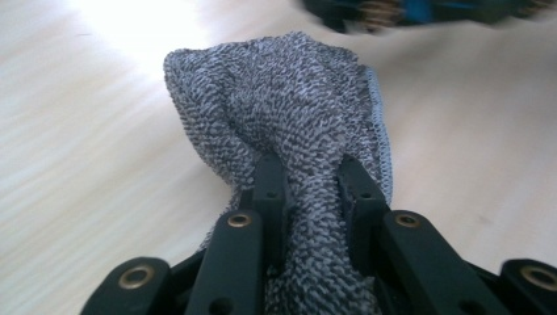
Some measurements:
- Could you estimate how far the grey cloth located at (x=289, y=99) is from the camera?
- That's 3.9 in.
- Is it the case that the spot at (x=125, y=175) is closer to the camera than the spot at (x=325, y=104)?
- Nope.
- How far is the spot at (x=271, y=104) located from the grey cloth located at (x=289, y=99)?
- I get 0.3 in.
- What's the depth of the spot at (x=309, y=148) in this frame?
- Looks like 3.7 in.
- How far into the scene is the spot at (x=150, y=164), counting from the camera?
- Maybe 7.1 in.
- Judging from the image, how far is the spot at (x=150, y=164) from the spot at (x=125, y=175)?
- Around 0.6 in, point to point.
